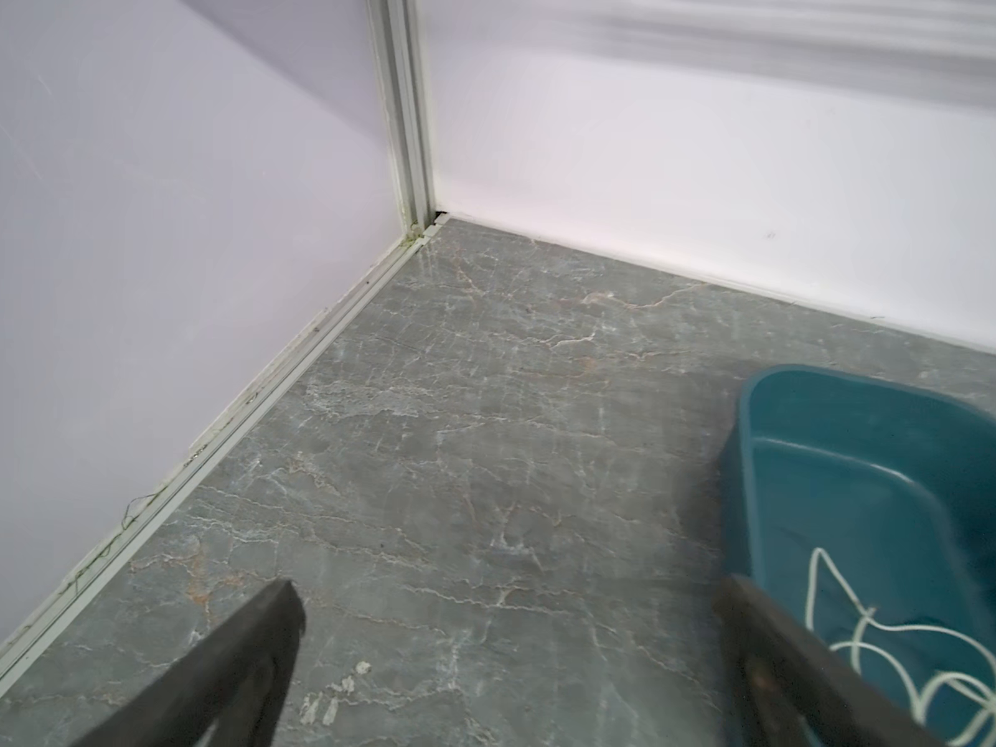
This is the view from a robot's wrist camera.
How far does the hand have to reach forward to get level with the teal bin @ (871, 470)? 16.4 centimetres
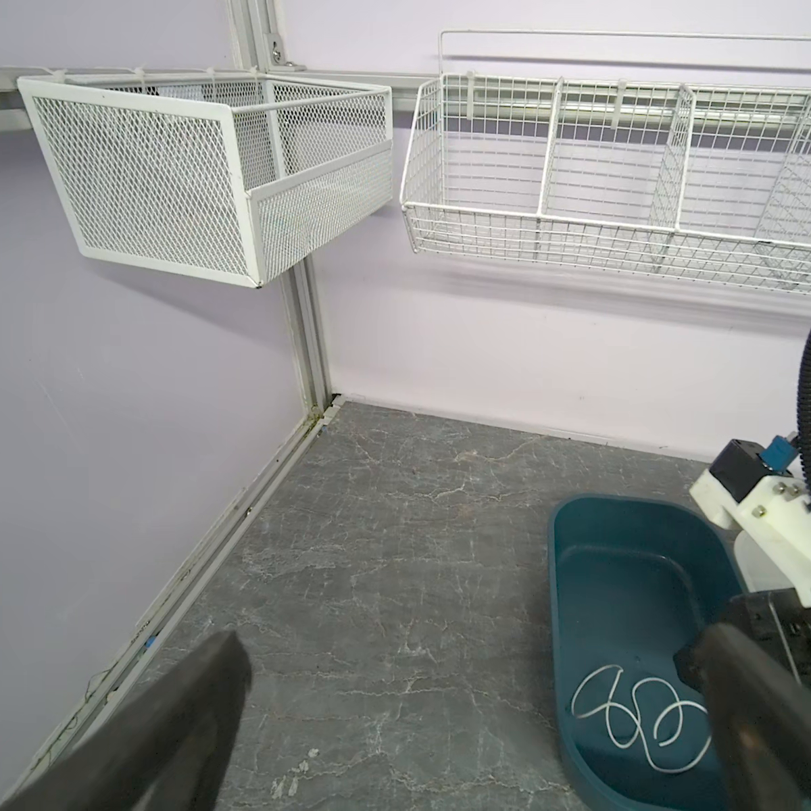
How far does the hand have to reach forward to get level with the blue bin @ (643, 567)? 28.3 centimetres
